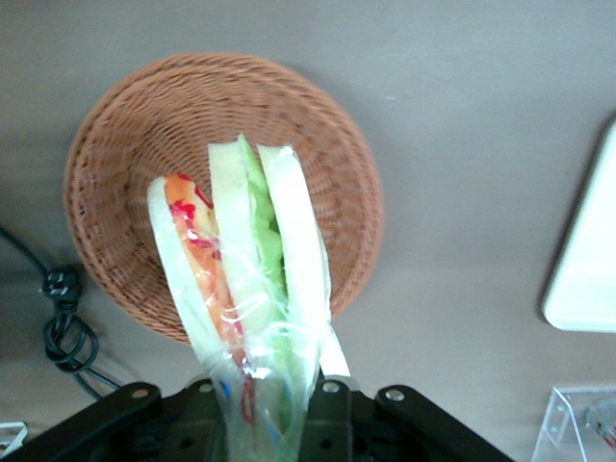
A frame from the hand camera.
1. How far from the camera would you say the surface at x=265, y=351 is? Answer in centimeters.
The distance between the lens and the surface at x=265, y=351 is 11.5 centimeters.
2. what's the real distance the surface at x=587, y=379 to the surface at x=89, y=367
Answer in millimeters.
The distance separating the surface at x=587, y=379 and the surface at x=89, y=367 is roughly 666 millimeters.
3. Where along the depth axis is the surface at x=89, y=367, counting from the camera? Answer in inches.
The depth of the surface at x=89, y=367 is 18.8 inches.
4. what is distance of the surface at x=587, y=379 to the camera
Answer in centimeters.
In camera coordinates, the surface at x=587, y=379 has a depth of 50.9 centimeters.
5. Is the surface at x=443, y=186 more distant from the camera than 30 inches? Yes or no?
No
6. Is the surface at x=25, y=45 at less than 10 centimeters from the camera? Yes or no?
No
